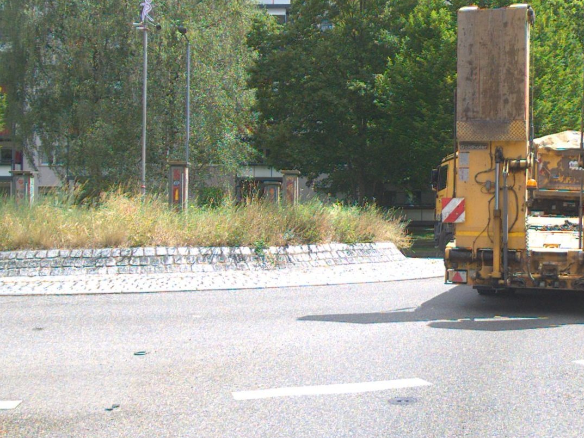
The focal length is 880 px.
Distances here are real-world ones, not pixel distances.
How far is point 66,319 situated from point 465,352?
470cm

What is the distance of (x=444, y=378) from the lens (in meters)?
6.71

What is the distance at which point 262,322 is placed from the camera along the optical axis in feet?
31.6

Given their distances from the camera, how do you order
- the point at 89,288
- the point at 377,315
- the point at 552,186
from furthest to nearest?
the point at 552,186, the point at 89,288, the point at 377,315

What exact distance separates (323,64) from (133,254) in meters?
23.1

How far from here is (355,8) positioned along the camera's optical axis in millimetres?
41888

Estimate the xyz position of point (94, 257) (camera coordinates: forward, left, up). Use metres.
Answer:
(14.39, 3.15, -0.59)

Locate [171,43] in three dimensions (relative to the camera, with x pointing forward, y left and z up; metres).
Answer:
(41.17, 5.59, 7.78)

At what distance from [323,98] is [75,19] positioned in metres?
11.5

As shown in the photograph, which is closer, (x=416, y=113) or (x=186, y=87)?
(x=416, y=113)

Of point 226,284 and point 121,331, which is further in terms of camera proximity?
point 226,284

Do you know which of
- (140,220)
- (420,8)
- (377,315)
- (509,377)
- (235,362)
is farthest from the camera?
(420,8)

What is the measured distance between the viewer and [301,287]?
1273 centimetres

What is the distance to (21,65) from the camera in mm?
43149

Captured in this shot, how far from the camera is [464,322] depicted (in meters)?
9.83

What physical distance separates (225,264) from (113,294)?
2.80 metres

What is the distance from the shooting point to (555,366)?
7.00 m

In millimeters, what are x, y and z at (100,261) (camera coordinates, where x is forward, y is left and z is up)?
(14346, 3036, -637)

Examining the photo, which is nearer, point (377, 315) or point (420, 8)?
point (377, 315)

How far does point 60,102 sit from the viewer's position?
40.9 metres

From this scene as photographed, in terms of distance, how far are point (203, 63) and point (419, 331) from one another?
32.3 m

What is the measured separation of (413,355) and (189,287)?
17.5ft

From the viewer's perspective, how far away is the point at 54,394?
21.3 ft
